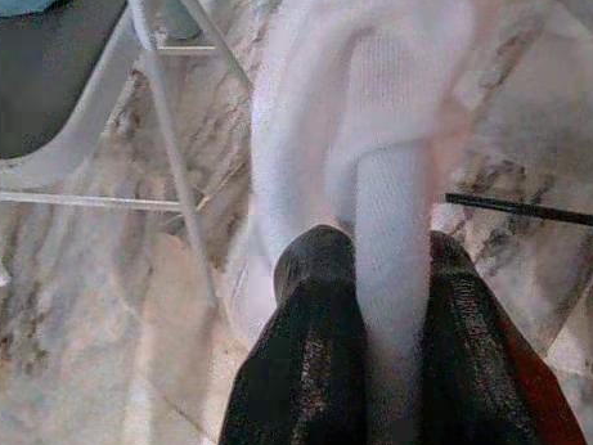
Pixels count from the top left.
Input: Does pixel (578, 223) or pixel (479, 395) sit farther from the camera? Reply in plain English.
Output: Between pixel (578, 223) and pixel (479, 395), the object deeper in the scene is pixel (578, 223).
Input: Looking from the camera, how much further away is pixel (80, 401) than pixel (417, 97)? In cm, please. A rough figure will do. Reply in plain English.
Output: The depth of pixel (80, 401) minus the depth of pixel (417, 97) comes out to 73 cm.
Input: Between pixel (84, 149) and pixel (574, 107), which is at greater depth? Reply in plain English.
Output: Of the pair pixel (84, 149) and pixel (574, 107), the one farther out is pixel (574, 107).
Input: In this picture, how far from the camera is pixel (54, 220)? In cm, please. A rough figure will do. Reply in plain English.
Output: From the lens, pixel (54, 220) is about 95 cm away.
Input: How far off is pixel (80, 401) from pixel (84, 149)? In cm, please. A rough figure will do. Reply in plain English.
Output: Taking depth into account, pixel (84, 149) and pixel (80, 401) are 45 cm apart.
